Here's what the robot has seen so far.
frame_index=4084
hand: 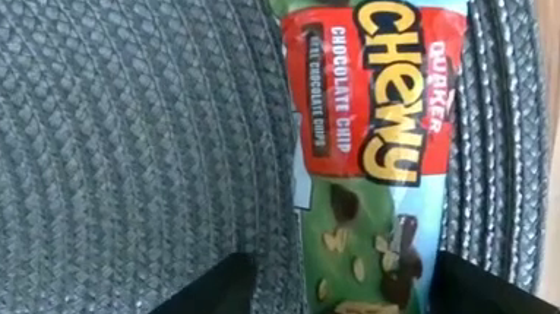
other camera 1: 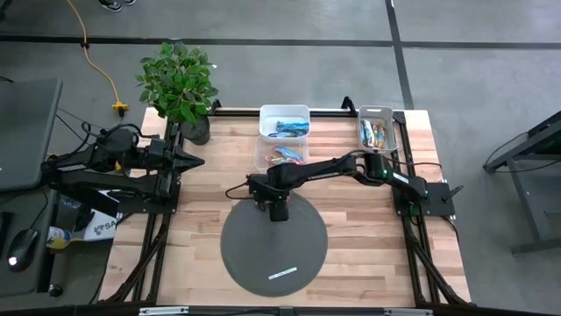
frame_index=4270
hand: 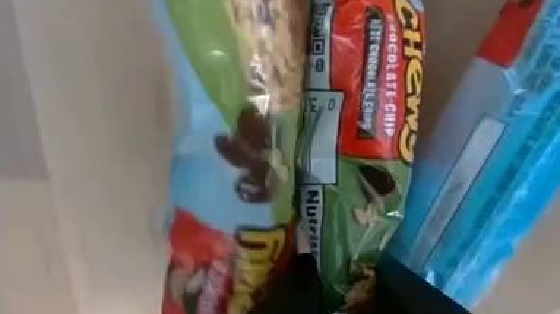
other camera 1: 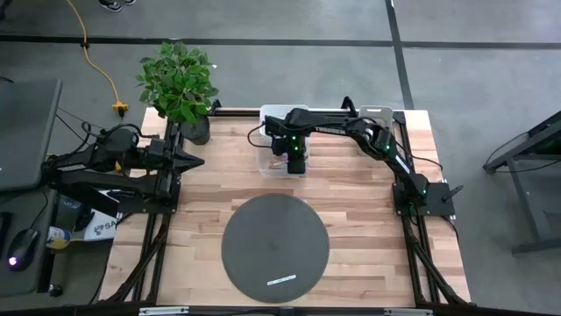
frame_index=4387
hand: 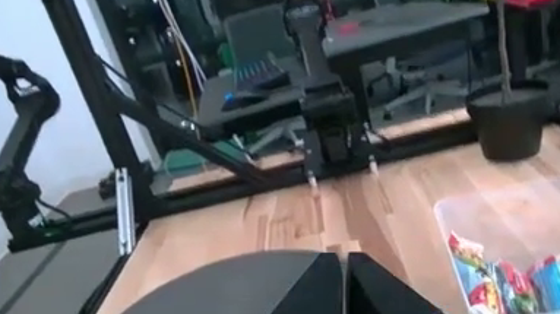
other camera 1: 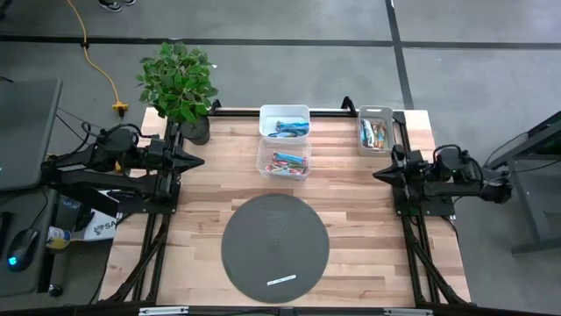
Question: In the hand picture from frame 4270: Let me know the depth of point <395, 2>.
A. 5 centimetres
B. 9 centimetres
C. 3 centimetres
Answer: B

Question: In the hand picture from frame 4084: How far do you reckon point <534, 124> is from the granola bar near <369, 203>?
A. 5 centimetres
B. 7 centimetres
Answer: A

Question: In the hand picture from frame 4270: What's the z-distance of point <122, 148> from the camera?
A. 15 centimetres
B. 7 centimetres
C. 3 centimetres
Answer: A

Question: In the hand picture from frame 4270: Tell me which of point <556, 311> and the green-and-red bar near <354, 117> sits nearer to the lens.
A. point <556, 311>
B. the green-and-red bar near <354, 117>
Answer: B

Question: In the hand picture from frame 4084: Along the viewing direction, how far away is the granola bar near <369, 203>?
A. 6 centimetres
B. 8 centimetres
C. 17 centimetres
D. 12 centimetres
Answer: B

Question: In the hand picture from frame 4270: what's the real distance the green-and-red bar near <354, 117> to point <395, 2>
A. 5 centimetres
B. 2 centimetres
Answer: B

